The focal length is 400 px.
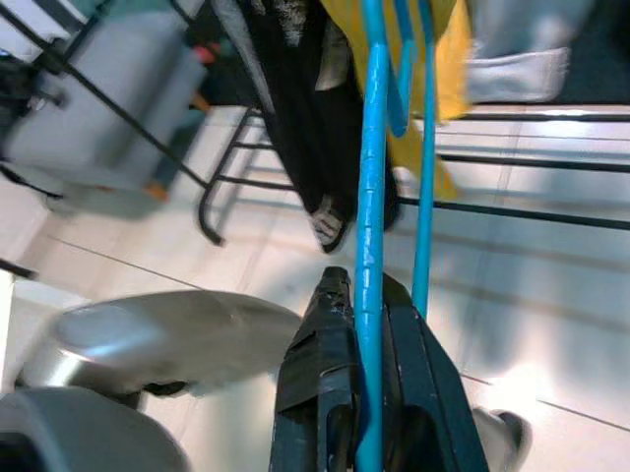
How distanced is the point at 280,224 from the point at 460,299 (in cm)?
50.4

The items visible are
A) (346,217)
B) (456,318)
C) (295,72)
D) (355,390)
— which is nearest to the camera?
(355,390)

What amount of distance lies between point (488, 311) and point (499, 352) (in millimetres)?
77

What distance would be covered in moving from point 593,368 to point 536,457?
0.563 feet

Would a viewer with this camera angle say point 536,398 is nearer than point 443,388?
No

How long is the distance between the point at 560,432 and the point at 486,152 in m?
0.558

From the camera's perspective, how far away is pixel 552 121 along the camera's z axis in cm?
84.2

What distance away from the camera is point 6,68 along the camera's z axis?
3.744 feet

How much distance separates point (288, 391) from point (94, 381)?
291mm

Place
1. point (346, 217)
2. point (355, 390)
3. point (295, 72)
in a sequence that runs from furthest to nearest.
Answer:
point (346, 217) > point (295, 72) > point (355, 390)

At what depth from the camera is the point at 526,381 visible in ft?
2.226

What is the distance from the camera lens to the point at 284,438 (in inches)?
2.41

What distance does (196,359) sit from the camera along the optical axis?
342 mm

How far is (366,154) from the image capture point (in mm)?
84

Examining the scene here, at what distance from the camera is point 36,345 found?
311mm

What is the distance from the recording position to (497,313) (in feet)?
2.438

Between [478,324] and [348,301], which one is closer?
[348,301]

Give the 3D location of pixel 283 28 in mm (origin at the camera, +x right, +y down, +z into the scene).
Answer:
(-31, -185, 359)

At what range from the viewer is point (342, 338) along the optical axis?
69mm

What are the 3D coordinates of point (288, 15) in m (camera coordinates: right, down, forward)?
(-0.025, -0.193, 0.353)

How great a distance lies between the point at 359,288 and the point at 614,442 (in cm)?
75.2

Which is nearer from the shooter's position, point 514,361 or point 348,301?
point 348,301

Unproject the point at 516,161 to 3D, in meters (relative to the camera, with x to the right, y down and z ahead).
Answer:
(0.428, -0.148, 0.846)
